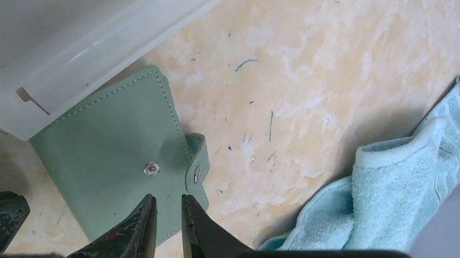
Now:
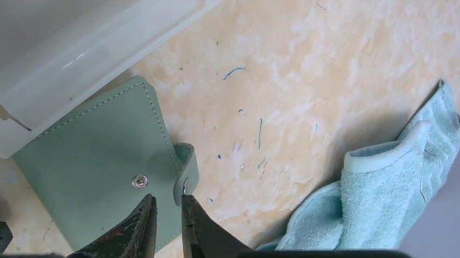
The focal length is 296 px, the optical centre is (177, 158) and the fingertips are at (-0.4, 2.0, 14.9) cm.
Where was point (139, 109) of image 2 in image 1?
[152, 98]
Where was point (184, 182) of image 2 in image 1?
[195, 171]
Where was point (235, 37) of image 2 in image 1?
[247, 29]
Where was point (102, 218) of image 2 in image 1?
[115, 203]
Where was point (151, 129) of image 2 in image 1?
[164, 118]
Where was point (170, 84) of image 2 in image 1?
[182, 74]
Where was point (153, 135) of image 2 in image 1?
[165, 123]
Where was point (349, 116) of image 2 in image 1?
[362, 110]
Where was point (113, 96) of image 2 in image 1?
[127, 84]
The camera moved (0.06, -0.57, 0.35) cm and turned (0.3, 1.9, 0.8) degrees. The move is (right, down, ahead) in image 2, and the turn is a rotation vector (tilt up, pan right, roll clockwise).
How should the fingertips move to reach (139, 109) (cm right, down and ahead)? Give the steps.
Same point in image 1: (152, 98)
Lens distortion: small
Corrected for the turn = (152, 98) rotated by (-0.3, -1.9, -0.8) degrees = (141, 100)
Disparity in y = 100 - 109 = -9 px, too small to triangulate
Estimated depth: about 15.2 cm
Right of the camera = (x - centre x) * depth / focal length = (139 - 177) * 15.2 / 296 = -2.0 cm
Down from the camera = (y - centre y) * depth / focal length = (109 - 158) * 15.2 / 296 = -2.5 cm
Offset = (right, down, depth) - fingertips = (-2.0, -2.5, 15.2) - (-0.4, 2.0, 14.9) = (-1.6, -4.5, 0.3) cm
Is that point where the fingertips would close? no
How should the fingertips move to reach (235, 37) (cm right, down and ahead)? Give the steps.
Same point in image 1: (247, 29)
Lens distortion: small
Corrected for the turn = (247, 29) rotated by (-0.3, -1.9, -0.8) degrees = (235, 31)
Disparity in y = 31 - 37 = -6 px, too small to triangulate
Estimated depth: about 18.4 cm
Right of the camera = (x - centre x) * depth / focal length = (235 - 177) * 18.4 / 296 = 3.6 cm
Down from the camera = (y - centre y) * depth / focal length = (37 - 158) * 18.4 / 296 = -7.5 cm
Offset = (right, down, depth) - fingertips = (3.6, -7.5, 18.4) - (-0.4, 2.0, 14.9) = (4.0, -9.5, 3.5) cm
Is that point where the fingertips would close? no
